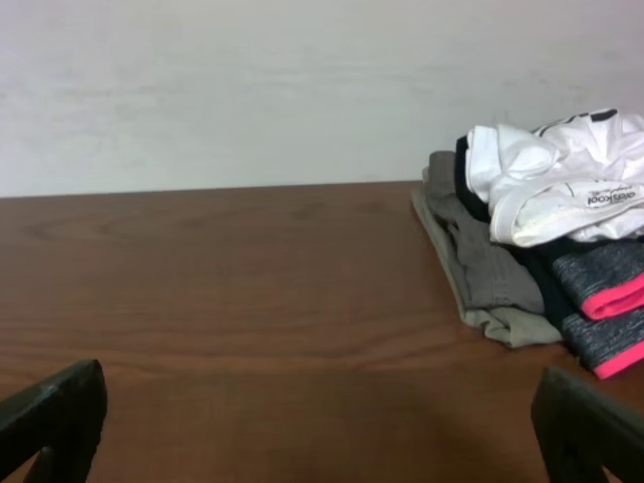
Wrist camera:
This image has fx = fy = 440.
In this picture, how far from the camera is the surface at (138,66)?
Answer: 21.1 in.
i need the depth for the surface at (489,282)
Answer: 13.5 in.
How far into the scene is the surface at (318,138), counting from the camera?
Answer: 23.2 in.
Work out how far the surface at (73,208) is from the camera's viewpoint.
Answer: 23.0 in.
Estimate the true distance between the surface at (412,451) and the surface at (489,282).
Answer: 5.7 in.
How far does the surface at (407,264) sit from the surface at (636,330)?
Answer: 7.8 in.
